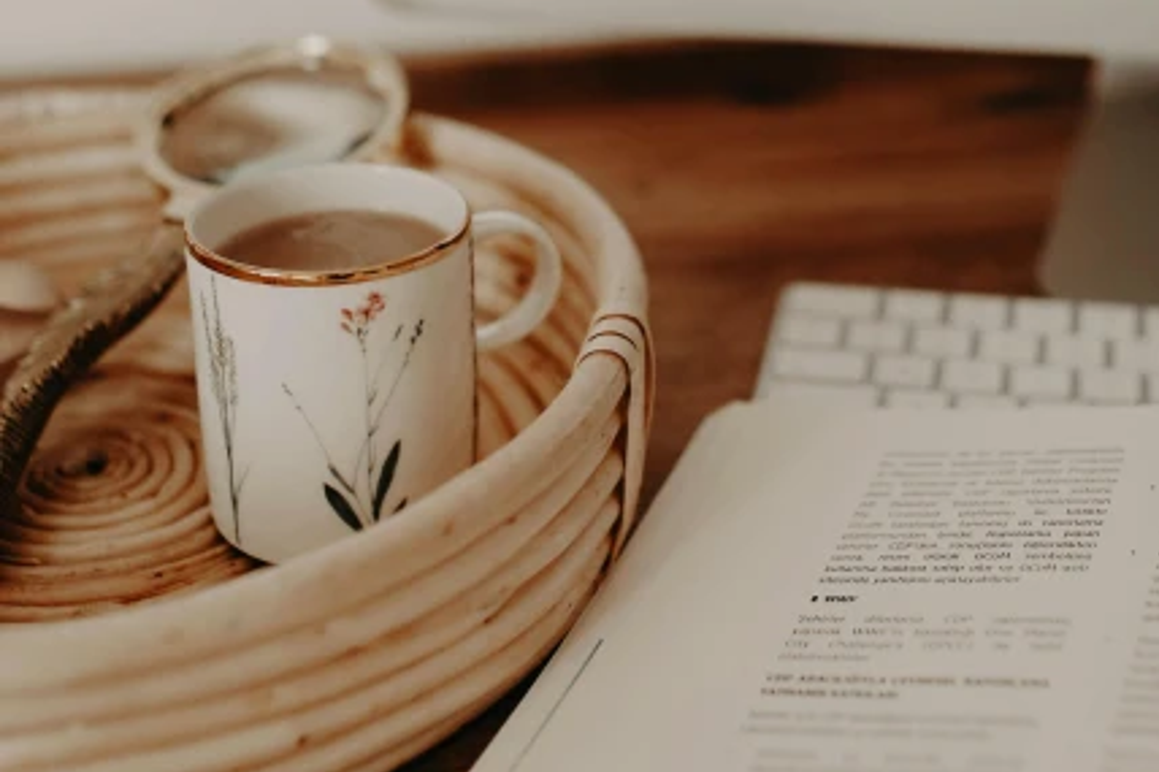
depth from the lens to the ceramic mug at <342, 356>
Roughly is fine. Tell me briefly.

Approximately 647 millimeters.

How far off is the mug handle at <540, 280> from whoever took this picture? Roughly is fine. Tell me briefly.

Somewhere near 722 millimeters.

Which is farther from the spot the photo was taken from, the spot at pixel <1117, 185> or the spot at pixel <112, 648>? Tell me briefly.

the spot at pixel <1117, 185>

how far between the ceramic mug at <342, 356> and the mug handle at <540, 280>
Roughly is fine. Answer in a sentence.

That's roughly 87 millimeters.

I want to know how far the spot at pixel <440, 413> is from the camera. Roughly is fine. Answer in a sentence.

The camera is 669 millimeters from the spot at pixel <440, 413>.

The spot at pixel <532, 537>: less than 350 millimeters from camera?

no

